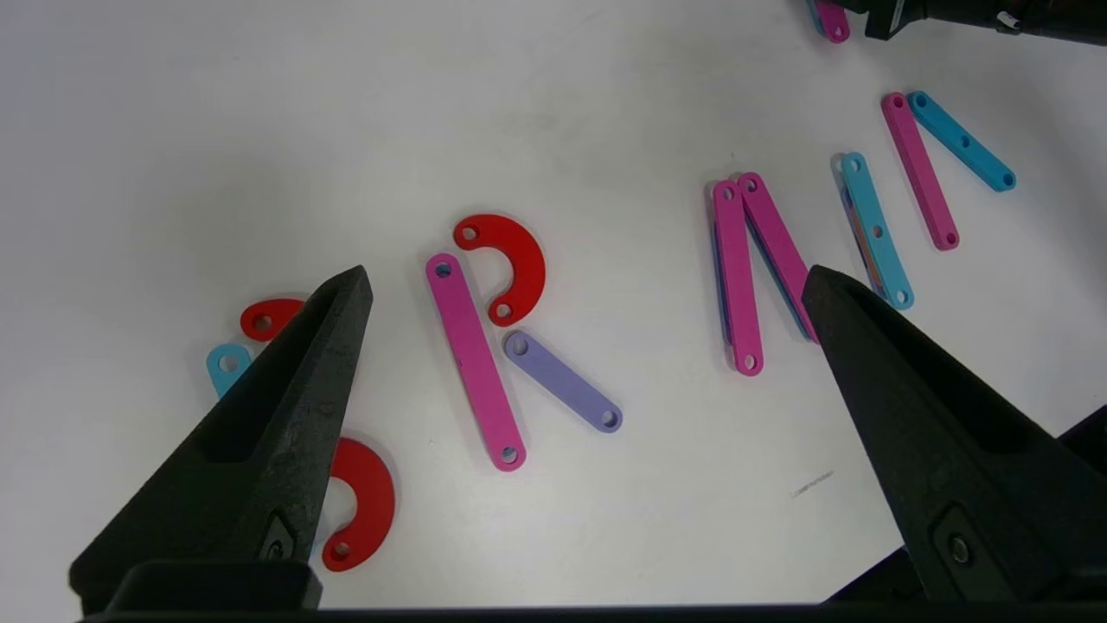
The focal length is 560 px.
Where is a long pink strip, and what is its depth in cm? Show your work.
Pixel: (736, 269)
Endpoints: (724, 180), (750, 375)
Span in pixels = sqrt((750 - 724)^2 + (375 - 180)^2) = 197 px
Real span: about 13.1 cm
Distance = focal length * real span / span in pixels = 560 * 13.1 / 197 = 37.2 cm
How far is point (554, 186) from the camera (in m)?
0.353
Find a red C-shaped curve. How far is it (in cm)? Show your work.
Pixel: (359, 468)
Endpoints: (354, 566), (368, 449)
Span in pixels = sqrt((368 - 354)^2 + (566 - 449)^2) = 118 px
Real span: about 6.2 cm
Distance = focal length * real span / span in pixels = 560 * 6.2 / 118 = 29.4 cm
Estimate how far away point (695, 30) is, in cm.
39.1
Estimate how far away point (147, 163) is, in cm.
29.8
